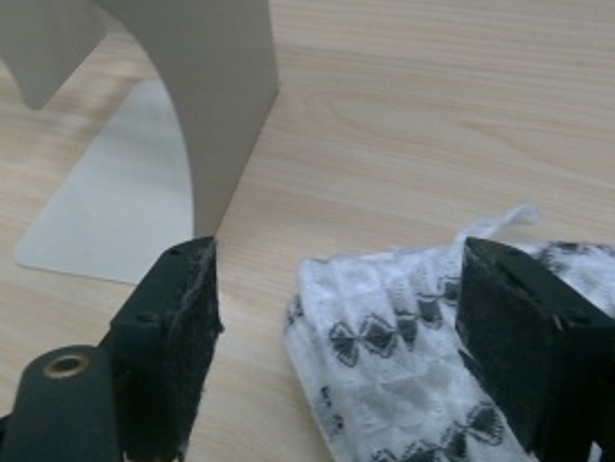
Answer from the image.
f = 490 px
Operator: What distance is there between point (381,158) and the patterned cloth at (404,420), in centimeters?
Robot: I get 13.2 centimeters.
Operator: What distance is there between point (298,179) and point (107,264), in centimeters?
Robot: I get 9.0 centimeters.
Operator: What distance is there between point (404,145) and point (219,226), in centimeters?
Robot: I get 9.6 centimeters.
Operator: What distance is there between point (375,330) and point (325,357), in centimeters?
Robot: I get 1.6 centimeters.
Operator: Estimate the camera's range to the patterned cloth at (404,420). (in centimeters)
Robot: Roughly 12.8 centimeters.
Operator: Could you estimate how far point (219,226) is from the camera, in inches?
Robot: Around 8.2 inches.
